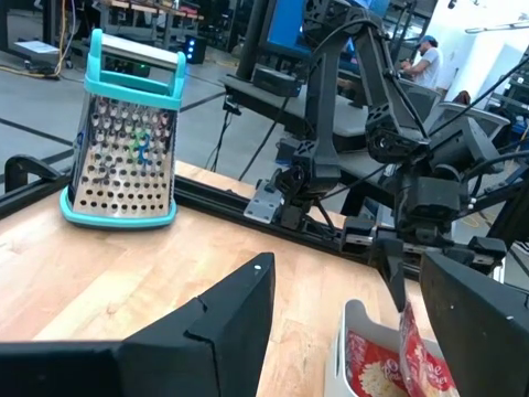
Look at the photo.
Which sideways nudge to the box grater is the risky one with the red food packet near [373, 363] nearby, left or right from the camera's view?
right
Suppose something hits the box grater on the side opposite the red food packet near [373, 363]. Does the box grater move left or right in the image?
right
